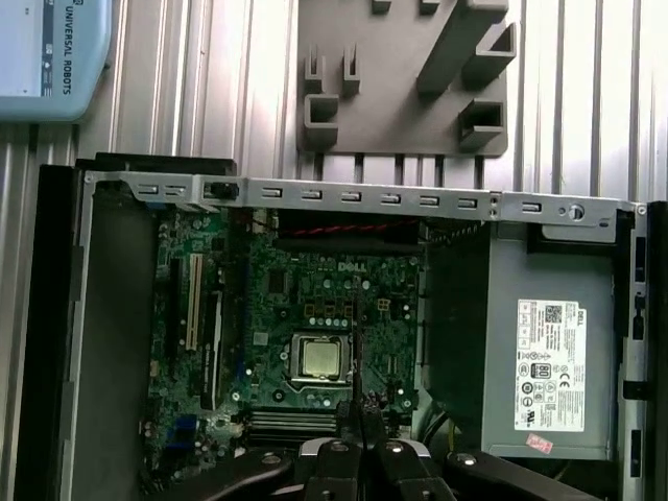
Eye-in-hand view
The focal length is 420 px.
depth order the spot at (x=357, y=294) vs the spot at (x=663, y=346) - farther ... the spot at (x=357, y=294)
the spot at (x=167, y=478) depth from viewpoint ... 0.37 m
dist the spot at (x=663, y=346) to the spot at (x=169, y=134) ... 0.42 m
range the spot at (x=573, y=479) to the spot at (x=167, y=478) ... 0.33 m
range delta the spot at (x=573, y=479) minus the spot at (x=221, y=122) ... -0.11 m
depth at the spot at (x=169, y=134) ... 0.40 m
